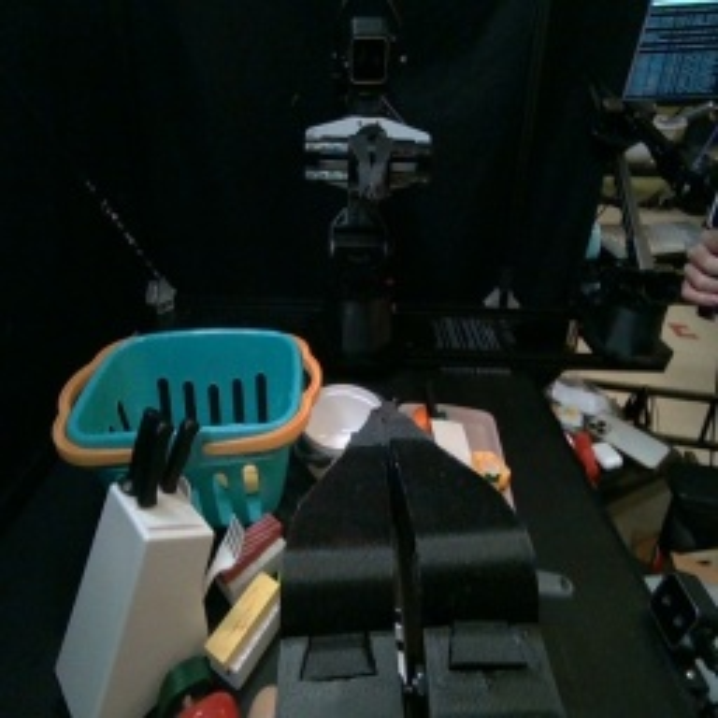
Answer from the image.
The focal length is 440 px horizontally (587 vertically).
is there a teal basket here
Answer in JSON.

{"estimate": true}

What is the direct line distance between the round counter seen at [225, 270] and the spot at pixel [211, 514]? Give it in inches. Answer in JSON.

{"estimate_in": null}

